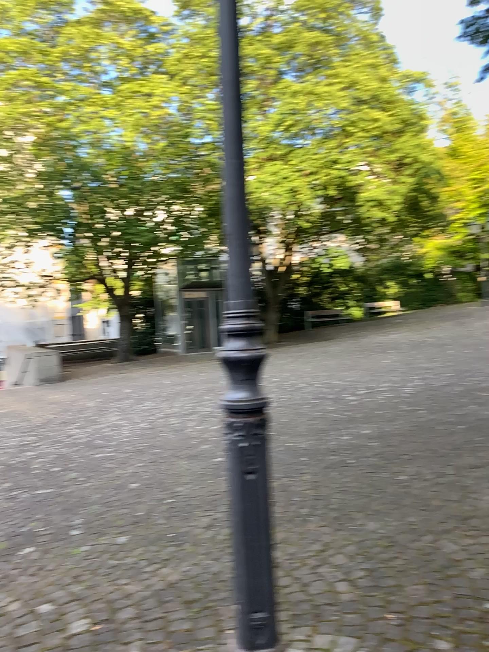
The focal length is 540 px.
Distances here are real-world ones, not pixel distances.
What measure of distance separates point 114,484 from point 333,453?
1859 mm

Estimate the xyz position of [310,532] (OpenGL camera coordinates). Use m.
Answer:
(0.40, -1.26, -3.20)

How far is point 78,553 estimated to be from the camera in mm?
3297

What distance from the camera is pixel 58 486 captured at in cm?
452

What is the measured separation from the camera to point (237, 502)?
3869mm

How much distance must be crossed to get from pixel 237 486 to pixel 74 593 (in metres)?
1.65

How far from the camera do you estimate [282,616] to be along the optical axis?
91.7 inches

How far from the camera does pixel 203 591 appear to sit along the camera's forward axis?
2.63m

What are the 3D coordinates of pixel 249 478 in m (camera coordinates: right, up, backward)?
(0.05, -1.31, -4.42)

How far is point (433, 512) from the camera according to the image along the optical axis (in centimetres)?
330

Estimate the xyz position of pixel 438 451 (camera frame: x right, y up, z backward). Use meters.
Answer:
(1.57, -1.07, -4.37)

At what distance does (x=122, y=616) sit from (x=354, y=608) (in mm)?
1078

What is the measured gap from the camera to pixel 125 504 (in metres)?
4.00

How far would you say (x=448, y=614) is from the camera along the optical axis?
2250mm

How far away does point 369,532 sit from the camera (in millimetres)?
3125
